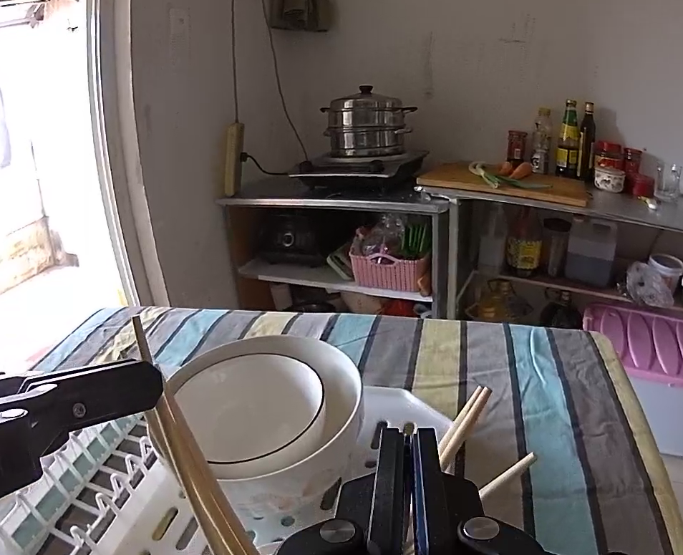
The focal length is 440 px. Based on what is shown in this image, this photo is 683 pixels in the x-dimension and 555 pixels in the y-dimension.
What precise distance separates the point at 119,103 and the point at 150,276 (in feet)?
1.724

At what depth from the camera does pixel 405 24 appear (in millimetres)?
1379

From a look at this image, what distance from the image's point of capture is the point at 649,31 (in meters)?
0.999

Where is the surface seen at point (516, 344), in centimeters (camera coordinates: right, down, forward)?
(19.3, 7.2, 45.6)

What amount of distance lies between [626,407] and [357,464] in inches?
10.17

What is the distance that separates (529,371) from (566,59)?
1.240 meters

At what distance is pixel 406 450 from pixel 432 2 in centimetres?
159.8

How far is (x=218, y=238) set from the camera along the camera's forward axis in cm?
141.6

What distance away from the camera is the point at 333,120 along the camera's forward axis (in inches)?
51.46

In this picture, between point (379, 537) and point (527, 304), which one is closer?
point (379, 537)

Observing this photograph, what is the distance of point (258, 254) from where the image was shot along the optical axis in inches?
61.23

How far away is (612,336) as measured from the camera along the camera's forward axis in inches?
43.66

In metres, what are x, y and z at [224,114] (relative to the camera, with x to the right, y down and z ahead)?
(-0.385, -0.528, 1.323)

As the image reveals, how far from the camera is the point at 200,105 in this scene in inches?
48.54

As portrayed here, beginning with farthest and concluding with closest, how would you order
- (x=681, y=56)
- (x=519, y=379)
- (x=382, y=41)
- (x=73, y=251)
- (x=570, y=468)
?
(x=73, y=251) > (x=382, y=41) > (x=681, y=56) > (x=519, y=379) > (x=570, y=468)

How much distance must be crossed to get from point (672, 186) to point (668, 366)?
1.862ft

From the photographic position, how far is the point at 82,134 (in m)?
1.112

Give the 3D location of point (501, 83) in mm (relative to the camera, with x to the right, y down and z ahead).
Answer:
(508, -666, 1309)

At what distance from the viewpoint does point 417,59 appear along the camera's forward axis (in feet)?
4.631

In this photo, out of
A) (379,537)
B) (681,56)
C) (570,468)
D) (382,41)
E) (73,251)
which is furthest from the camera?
(73,251)

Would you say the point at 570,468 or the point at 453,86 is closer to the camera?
the point at 570,468

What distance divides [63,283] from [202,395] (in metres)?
3.256

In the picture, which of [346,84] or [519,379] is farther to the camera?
[346,84]
